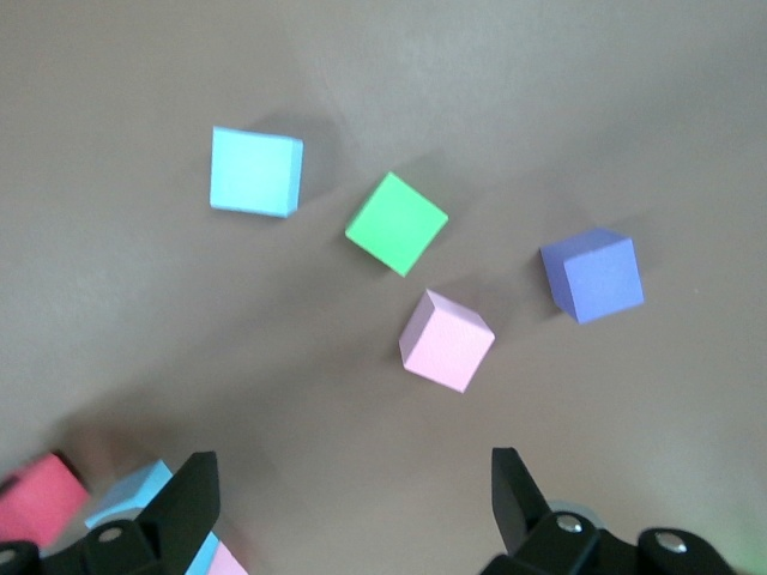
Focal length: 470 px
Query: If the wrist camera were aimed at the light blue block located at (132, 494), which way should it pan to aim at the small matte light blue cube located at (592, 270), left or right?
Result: right
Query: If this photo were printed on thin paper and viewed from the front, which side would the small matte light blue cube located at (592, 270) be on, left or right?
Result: right
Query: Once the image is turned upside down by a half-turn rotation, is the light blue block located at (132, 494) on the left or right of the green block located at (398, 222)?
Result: right
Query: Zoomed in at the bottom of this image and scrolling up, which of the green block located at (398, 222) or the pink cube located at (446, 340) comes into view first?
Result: the pink cube
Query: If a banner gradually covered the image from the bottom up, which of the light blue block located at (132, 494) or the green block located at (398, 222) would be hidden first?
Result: the light blue block
